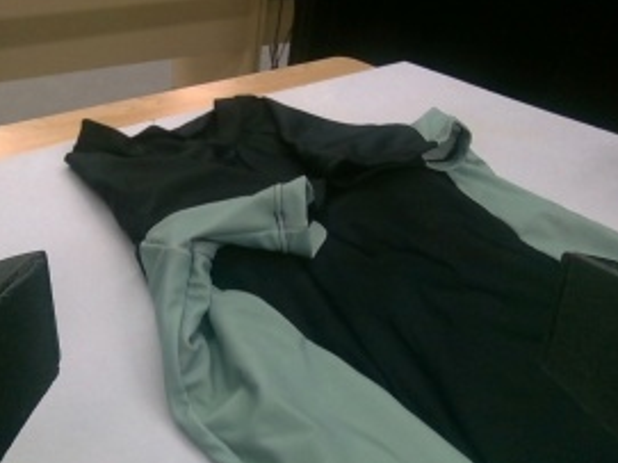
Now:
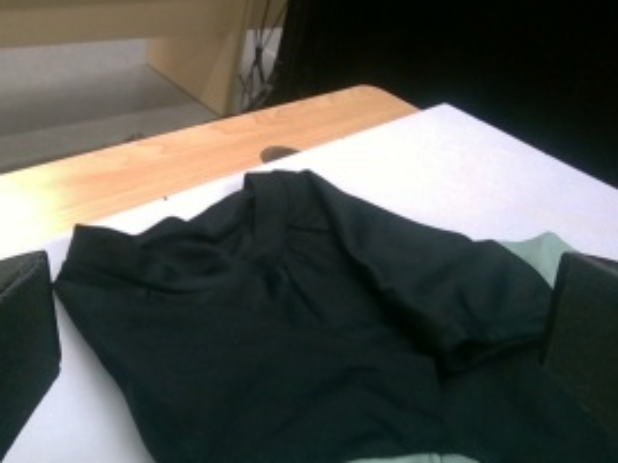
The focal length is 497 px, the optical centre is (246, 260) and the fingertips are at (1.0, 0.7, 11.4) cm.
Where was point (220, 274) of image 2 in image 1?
[184, 151]
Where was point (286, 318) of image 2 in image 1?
[225, 166]
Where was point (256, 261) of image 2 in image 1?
[213, 146]
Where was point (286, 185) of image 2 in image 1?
[243, 105]
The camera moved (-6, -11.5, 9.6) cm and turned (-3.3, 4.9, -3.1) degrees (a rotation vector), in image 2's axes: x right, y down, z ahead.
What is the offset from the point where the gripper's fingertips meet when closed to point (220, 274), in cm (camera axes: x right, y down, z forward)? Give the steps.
Match in image 1: (184, 151)
Lens distortion: small
Without the rotation = (184, 151) rotated by (3.3, -4.9, 3.1) degrees = (146, 114)
Disparity in y = 114 - 274 = -160 px
Pixels from centre = 114 - 260 = -146 px
Depth = (focal length * move down - pixels from centre * move ahead) / disparity = (497 * (-11.5) - (-146) * 9.6) / (-160) = (-5715.5 - (-1401.6)) / (-160) = -4313.9 / (-160) = 27.0 cm
Right of the camera = (x - centre x) * depth / focal length = (220 - 246) * 27.0 / 497 = -1.4 cm
Down from the camera = (y - centre y) * depth / focal length = (274 - 260) * 27.0 / 497 = 0.8 cm
Offset = (right, down, depth) - fingertips = (-1.4, 0.8, 27.0) - (1.0, 0.7, 11.4) = (-2.4, 0.1, 15.6) cm
Would the fingertips close on that exact spot? no
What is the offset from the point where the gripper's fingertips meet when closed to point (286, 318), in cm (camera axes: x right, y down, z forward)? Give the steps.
Match in image 1: (225, 166)
Lens distortion: small
Without the rotation = (225, 166) rotated by (3.3, -4.9, 3.1) degrees = (188, 133)
Disparity in y = 133 - 318 = -185 px
Pixels from centre = 133 - 260 = -127 px
Depth = (focal length * move down - pixels from centre * move ahead) / disparity = (497 * (-11.5) - (-127) * 9.6) / (-185) = (-5715.5 - (-1219.2)) / (-185) = -4496.3 / (-185) = 24.3 cm
Right of the camera = (x - centre x) * depth / focal length = (286 - 246) * 24.3 / 497 = 2.0 cm
Down from the camera = (y - centre y) * depth / focal length = (318 - 260) * 24.3 / 497 = 2.8 cm
Offset = (right, down, depth) - fingertips = (2.0, 2.8, 24.3) - (1.0, 0.7, 11.4) = (1.0, 2.1, 12.9) cm
Would the fingertips close on that exact spot? no
